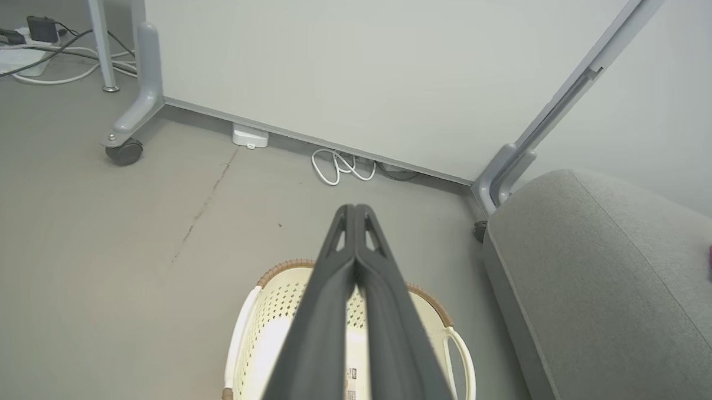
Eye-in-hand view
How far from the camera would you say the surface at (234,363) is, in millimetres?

286

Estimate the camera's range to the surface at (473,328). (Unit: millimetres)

613

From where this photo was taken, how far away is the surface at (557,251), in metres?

0.493

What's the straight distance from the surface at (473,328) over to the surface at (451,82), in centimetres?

57.1

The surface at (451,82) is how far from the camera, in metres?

0.682

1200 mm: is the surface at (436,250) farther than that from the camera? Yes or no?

no

